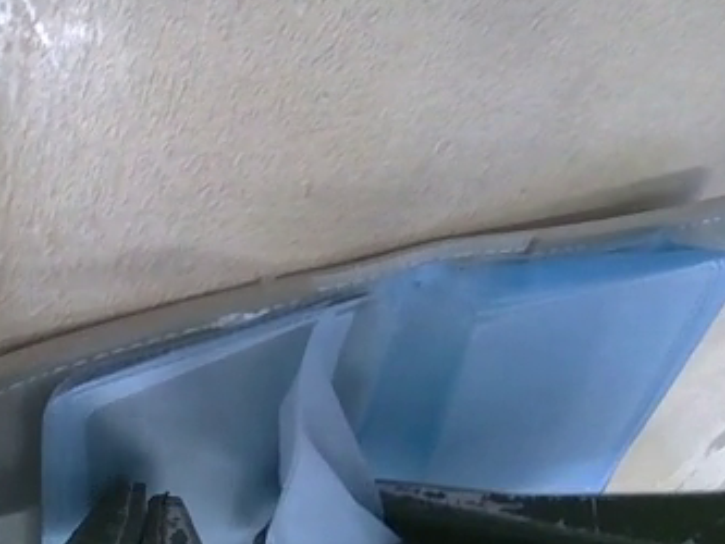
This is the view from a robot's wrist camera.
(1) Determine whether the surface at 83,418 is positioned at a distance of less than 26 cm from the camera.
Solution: yes
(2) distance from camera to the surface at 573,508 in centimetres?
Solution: Maybe 15 cm.
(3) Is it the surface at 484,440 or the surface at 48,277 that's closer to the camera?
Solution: The surface at 48,277 is closer to the camera.
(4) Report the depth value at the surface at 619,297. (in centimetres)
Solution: That's 19 cm.
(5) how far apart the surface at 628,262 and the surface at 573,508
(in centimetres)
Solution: It's about 6 cm.
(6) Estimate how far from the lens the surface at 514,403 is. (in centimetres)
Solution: 19 cm or so.
